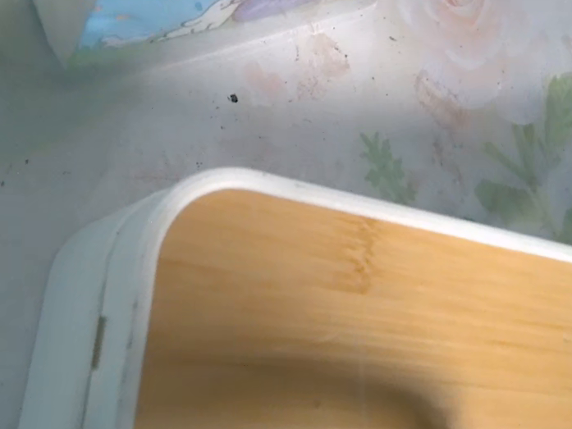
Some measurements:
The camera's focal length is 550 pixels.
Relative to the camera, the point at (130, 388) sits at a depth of 8.1cm.
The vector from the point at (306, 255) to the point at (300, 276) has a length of 0.3cm.
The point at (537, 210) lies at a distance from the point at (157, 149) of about 20.3cm.
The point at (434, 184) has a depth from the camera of 24.8cm.
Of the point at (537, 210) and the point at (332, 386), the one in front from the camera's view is the point at (332, 386).
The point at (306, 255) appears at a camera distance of 9.6cm.
